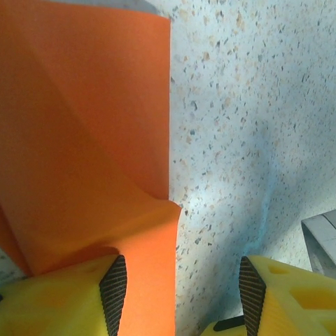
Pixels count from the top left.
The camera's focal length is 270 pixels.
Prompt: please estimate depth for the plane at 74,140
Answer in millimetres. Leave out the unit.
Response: 75

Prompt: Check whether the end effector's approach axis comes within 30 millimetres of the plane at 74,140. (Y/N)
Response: N.

